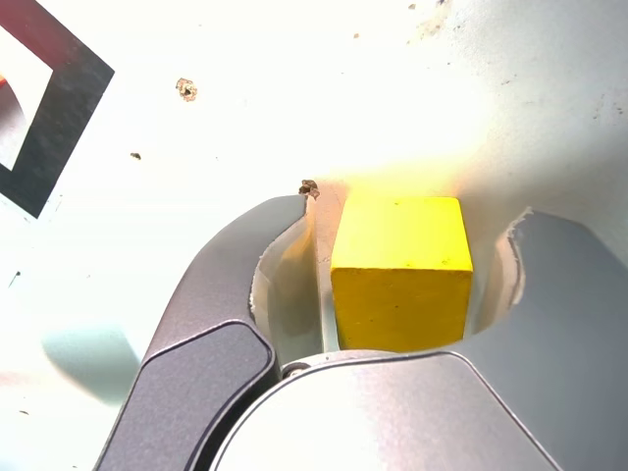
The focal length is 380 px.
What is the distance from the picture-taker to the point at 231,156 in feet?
0.463

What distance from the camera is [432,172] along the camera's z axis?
12.8 cm

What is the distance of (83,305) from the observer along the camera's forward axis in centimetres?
22.0

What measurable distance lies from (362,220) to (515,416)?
0.254ft

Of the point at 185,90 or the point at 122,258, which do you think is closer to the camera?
the point at 185,90

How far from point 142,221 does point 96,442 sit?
0.281 metres

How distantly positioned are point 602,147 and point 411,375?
101 millimetres

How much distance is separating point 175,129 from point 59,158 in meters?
0.060

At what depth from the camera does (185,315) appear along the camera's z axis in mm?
77

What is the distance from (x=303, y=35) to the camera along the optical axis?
0.368 feet

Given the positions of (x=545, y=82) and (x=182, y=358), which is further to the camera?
(x=545, y=82)

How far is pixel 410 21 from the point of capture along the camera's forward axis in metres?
0.104

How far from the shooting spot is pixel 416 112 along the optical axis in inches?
4.64

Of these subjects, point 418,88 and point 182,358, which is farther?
point 418,88

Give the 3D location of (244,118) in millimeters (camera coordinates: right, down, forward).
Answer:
(-23, -40, 131)

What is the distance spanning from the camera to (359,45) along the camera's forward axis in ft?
0.363

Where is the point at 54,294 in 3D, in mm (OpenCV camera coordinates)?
(-149, 34, 220)

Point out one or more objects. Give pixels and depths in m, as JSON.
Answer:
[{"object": "yellow cube", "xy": [399, 270], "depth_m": 0.103}]
